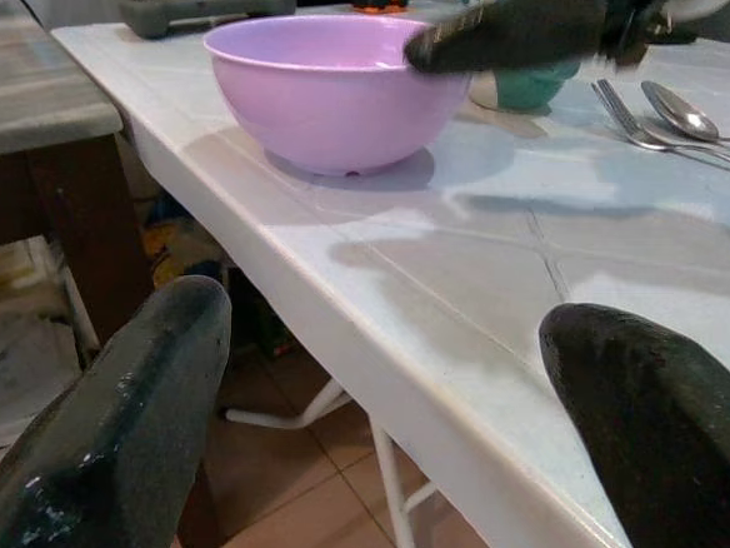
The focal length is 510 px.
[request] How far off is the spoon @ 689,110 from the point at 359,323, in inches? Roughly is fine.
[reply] About 12 inches.
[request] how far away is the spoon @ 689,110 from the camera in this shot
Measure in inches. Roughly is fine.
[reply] About 14 inches.
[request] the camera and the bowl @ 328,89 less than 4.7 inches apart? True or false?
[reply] False.
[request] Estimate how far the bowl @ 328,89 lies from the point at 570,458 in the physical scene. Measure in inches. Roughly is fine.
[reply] About 7 inches.
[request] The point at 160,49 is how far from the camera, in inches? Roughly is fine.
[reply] About 21 inches.
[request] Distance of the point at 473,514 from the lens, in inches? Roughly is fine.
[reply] About 6 inches.
